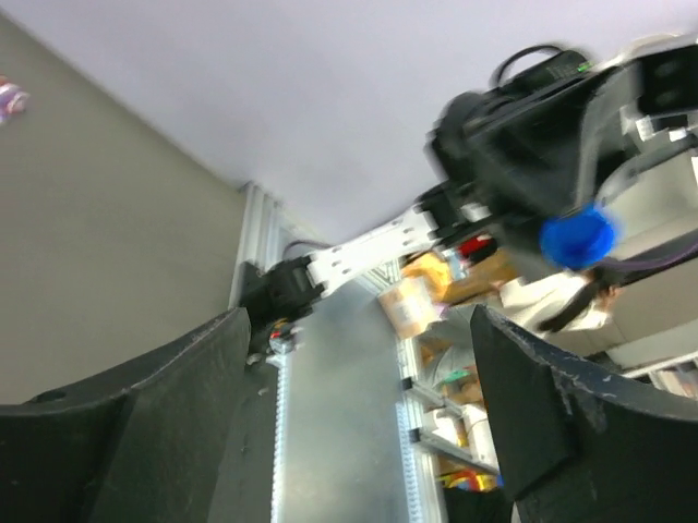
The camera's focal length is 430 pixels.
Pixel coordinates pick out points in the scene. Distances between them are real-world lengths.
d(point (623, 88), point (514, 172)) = 100 mm
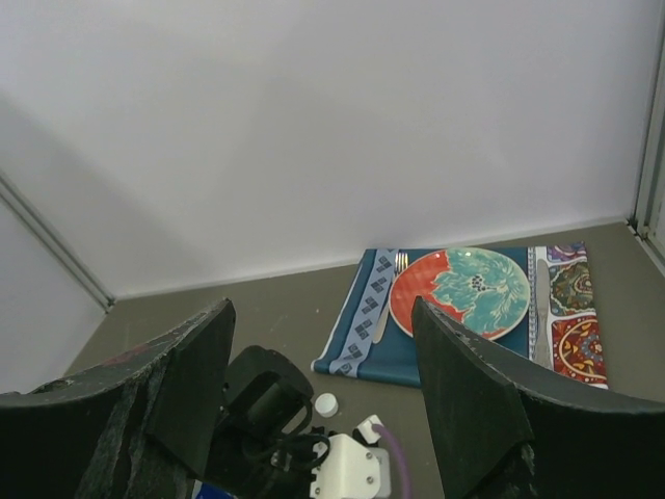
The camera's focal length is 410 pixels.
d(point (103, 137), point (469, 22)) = 671 mm
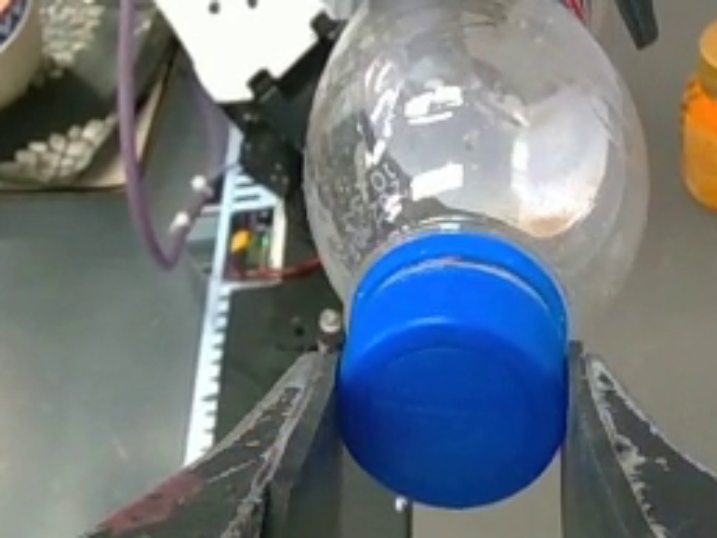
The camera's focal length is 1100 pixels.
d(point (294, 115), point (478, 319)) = 433 mm
